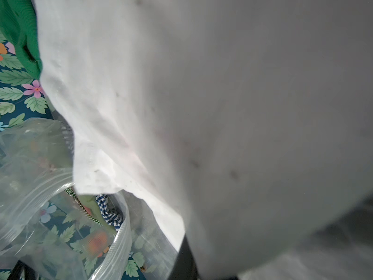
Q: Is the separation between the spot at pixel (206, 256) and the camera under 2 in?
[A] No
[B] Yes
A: A
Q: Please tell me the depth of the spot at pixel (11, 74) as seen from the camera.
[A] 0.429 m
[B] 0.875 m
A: A
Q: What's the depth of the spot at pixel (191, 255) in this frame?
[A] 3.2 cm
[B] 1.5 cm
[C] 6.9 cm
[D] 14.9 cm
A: C
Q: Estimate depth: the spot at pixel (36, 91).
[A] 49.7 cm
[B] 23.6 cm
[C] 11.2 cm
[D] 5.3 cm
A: A
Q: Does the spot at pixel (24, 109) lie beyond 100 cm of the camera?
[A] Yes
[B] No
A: B
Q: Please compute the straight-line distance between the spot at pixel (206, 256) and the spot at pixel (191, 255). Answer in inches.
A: 0.3 in
